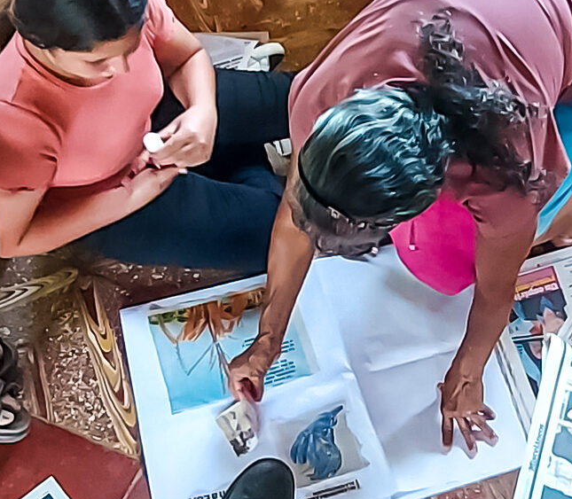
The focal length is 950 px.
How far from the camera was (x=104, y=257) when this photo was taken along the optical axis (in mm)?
1370

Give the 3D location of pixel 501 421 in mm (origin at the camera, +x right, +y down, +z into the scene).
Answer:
(278, 222, 1209)

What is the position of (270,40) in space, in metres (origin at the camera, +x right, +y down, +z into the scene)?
(-0.03, -0.35, 1.60)

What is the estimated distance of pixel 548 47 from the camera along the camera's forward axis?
89 cm

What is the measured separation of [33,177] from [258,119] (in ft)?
1.29

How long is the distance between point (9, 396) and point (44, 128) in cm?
43

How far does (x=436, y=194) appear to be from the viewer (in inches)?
32.3

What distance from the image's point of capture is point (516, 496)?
791 mm

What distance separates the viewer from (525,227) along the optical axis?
3.10 feet

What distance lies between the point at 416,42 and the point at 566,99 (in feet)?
0.92

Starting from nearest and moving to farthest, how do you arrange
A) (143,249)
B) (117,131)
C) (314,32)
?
(117,131) < (143,249) < (314,32)

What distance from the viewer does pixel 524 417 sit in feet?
3.96

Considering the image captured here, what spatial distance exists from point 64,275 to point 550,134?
2.49 ft

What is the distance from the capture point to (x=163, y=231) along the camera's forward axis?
1.24 metres

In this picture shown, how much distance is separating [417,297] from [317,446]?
25 centimetres

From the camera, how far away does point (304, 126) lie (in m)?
0.93

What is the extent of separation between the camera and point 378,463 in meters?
1.19

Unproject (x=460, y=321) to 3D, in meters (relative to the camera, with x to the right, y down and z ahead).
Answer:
(0.23, 0.10, 1.27)

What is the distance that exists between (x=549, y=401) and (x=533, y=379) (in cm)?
41

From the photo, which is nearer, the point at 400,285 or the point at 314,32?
the point at 400,285

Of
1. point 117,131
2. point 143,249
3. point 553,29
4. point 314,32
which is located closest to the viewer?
point 553,29

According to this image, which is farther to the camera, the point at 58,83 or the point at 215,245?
the point at 215,245

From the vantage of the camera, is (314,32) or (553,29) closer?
(553,29)
